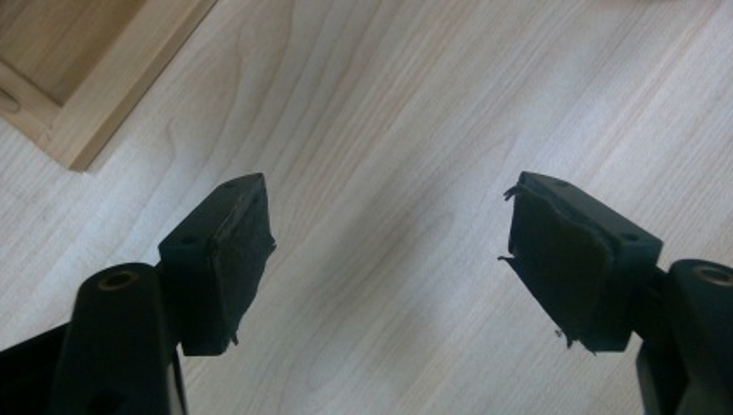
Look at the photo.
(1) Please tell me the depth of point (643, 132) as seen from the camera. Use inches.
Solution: Roughly 7.0 in from the viewpoint.
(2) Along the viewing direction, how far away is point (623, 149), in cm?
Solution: It's roughly 17.6 cm from the lens.
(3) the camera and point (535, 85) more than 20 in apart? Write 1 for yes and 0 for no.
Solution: 0
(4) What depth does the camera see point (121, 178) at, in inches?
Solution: 6.9 in or so.
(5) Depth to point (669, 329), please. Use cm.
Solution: Roughly 6.6 cm from the viewpoint.
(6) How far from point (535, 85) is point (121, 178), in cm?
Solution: It's about 20.0 cm.
